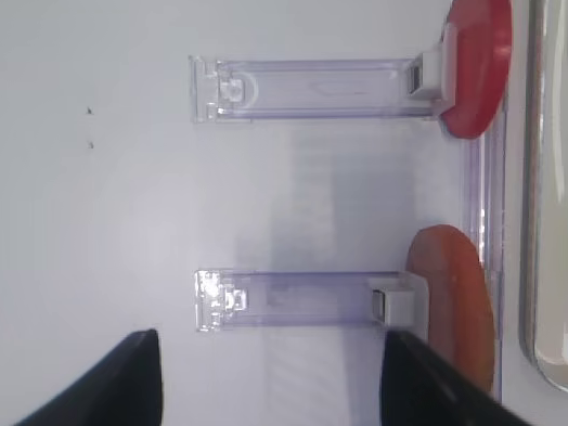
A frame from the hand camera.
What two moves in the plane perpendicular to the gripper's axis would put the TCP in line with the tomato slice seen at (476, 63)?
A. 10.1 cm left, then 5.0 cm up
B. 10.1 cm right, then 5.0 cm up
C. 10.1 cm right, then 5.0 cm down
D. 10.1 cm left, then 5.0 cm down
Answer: B
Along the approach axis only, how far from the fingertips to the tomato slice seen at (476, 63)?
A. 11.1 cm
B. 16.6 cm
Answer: B
